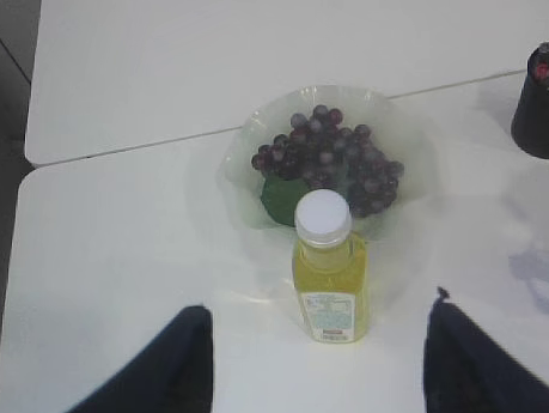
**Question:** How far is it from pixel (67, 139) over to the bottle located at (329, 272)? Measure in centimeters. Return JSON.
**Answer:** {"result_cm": 45.9}

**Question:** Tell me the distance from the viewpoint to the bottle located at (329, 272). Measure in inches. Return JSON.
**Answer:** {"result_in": 18.0}

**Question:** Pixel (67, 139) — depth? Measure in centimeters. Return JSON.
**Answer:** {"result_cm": 76.9}

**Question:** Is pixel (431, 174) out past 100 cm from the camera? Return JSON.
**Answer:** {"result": false}

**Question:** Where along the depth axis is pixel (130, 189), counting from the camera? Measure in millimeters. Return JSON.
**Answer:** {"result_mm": 712}

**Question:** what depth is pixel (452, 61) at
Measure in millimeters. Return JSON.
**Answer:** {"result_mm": 743}

